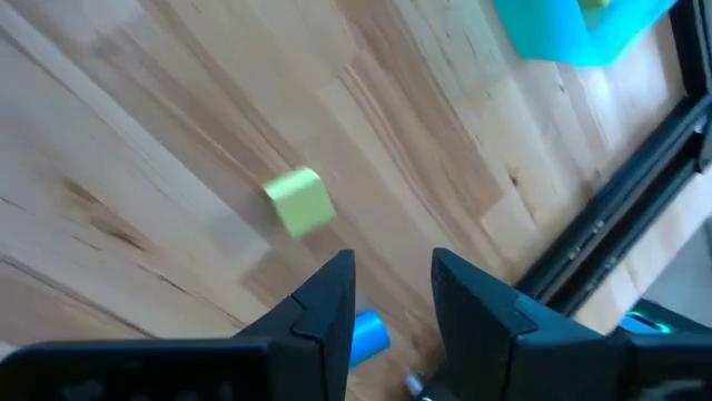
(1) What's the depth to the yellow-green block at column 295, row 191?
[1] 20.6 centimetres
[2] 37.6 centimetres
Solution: 1
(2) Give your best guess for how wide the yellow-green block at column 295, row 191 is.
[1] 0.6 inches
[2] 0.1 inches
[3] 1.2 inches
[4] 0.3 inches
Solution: 3
